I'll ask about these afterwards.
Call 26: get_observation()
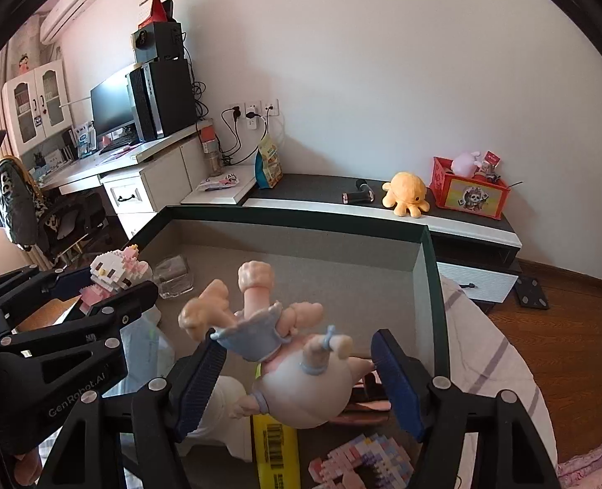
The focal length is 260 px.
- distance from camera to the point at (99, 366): 66mm
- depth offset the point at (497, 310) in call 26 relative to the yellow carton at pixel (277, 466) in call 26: 876mm
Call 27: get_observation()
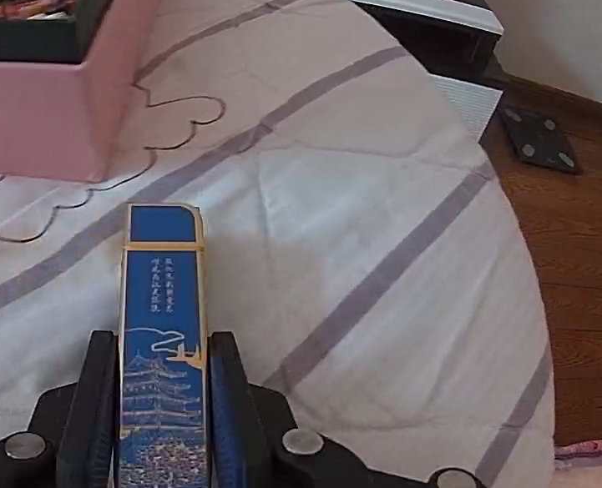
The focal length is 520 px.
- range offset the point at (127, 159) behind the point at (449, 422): 31mm
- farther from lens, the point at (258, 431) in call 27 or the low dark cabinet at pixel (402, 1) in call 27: the low dark cabinet at pixel (402, 1) in call 27
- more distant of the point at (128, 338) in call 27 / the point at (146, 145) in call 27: the point at (146, 145) in call 27
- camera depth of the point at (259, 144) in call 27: 175mm
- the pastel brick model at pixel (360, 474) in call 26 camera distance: 92mm
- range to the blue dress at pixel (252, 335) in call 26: 95mm
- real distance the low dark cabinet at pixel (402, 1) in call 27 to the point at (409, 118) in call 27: 920mm
